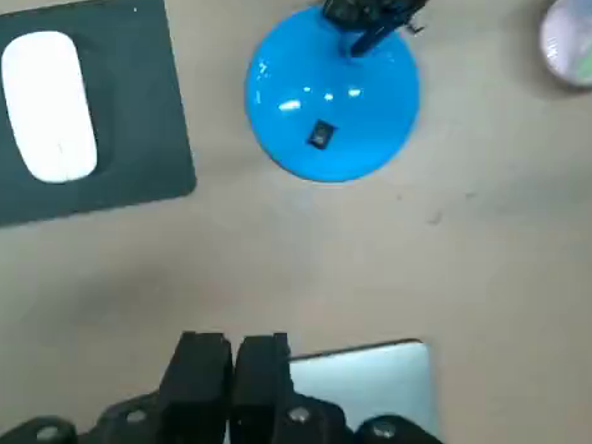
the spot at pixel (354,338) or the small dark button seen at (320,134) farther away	the spot at pixel (354,338)
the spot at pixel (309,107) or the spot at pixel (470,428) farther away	the spot at pixel (470,428)
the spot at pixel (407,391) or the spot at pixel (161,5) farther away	the spot at pixel (407,391)
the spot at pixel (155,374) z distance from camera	40 centimetres
